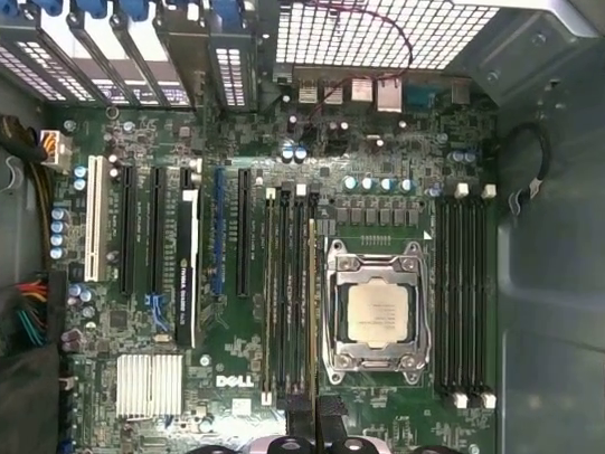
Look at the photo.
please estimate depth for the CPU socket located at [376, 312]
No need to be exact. Seen from the camera, the CPU socket located at [376, 312] lies at a depth of 31cm.
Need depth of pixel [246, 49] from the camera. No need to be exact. Pixel [246, 49] appears at a camera distance of 23cm.
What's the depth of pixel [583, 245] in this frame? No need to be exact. Relative to the camera, pixel [583, 245] sits at a depth of 25cm.
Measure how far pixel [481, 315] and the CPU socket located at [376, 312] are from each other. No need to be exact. The distance of pixel [481, 315] from the CPU socket located at [376, 312] is about 8cm.
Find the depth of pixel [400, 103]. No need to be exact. Pixel [400, 103] sits 30cm from the camera.
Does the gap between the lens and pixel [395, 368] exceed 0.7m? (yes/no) no
